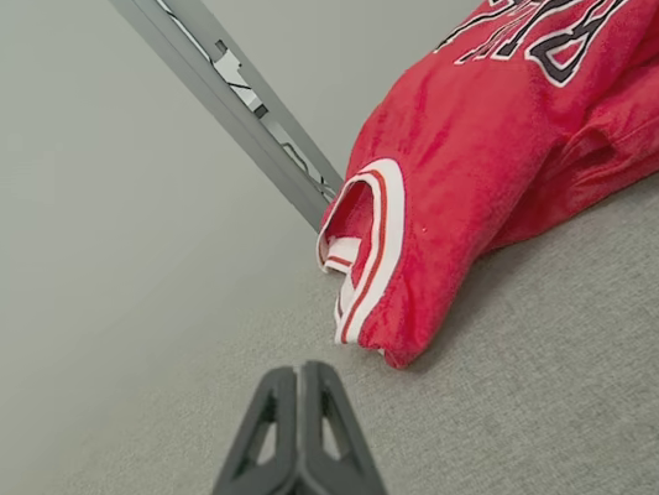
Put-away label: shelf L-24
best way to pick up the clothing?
Pinch a fold of the fabric and lift slowly.

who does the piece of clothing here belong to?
Can't tell who owns it from the photo.

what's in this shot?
A red garment with white striped trim and black-and-white lettering lies on a grey textured surface, with closed gripper fingers at the bottom and a grey channel with wiring behind.

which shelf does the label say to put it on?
The label says shelf L-24.

How far is pixel (135, 420) from where the picture was taken (centimetres)?
44.7 centimetres

